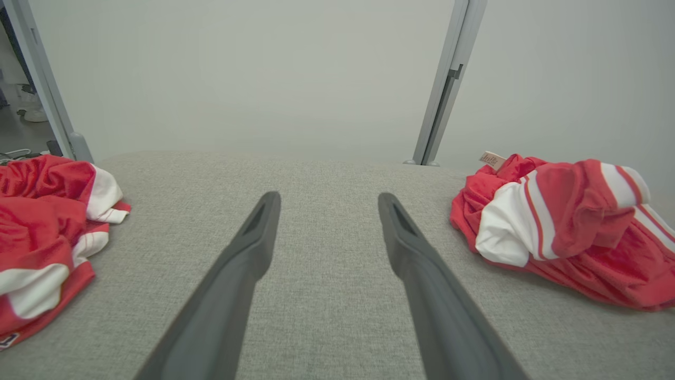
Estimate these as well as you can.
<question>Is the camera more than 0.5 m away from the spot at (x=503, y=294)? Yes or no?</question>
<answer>No</answer>
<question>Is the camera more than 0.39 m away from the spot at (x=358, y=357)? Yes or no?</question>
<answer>No</answer>
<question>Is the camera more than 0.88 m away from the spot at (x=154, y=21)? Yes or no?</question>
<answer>No</answer>
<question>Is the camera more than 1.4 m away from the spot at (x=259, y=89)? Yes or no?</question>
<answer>No</answer>
